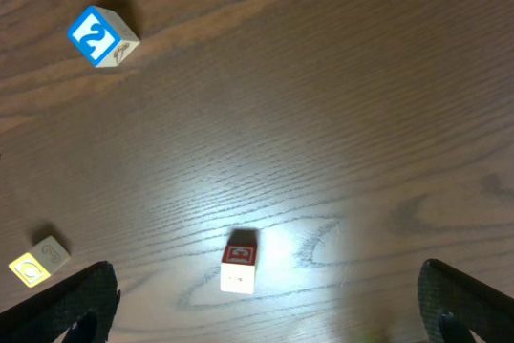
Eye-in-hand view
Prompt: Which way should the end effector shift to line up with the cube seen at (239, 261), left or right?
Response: left

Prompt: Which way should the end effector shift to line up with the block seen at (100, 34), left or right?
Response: left

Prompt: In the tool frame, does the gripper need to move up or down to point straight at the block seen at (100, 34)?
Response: up

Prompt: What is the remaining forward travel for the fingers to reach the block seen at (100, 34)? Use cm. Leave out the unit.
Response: 15.8

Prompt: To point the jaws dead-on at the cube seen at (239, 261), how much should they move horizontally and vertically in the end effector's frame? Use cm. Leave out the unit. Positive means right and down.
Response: -2.1, 11.3

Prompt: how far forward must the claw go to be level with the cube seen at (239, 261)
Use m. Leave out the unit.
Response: 0.142

